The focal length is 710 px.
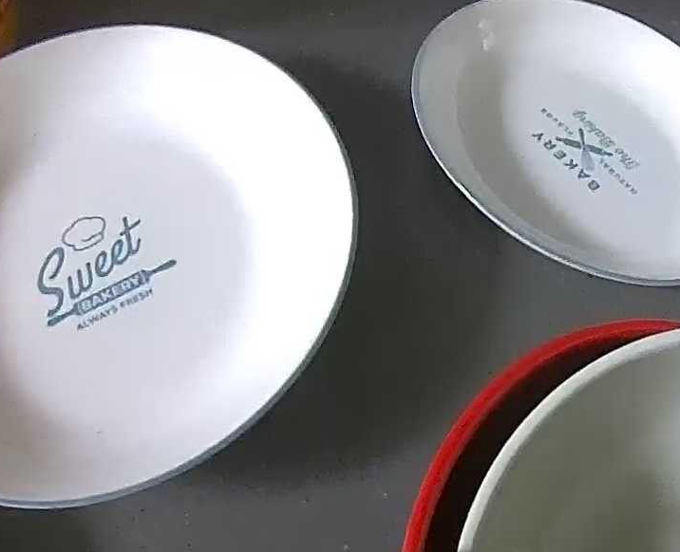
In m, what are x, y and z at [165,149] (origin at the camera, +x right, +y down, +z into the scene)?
(-0.077, -0.056, 0.300)

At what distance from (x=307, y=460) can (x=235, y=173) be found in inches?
4.78

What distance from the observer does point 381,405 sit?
26.0 centimetres

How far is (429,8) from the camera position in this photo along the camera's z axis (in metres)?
0.38

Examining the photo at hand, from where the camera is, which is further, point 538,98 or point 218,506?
point 538,98

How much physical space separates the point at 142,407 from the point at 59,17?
23.9 centimetres

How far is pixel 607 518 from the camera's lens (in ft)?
0.57

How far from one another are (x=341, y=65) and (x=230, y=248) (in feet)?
0.41

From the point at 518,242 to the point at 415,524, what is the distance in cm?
17.5

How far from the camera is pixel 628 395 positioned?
161 mm

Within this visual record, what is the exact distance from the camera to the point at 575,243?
0.30 m

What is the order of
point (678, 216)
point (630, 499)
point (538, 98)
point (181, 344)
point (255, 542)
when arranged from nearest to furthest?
point (630, 499), point (255, 542), point (181, 344), point (678, 216), point (538, 98)

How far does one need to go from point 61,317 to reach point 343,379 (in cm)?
11.4

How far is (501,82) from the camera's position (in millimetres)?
339

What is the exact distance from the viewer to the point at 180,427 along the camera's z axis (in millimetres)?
232

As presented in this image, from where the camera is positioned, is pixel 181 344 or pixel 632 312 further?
pixel 632 312

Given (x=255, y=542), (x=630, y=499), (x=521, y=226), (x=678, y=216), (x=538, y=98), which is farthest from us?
(x=538, y=98)

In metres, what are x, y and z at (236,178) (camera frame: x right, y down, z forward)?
(-0.044, -0.041, 0.291)

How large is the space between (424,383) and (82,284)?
5.56 inches

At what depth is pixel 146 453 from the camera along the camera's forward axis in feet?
0.74

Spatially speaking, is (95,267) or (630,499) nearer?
(630,499)

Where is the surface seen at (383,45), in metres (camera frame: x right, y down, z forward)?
(0.019, -0.122, 0.359)

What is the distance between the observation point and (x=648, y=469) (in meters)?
0.17
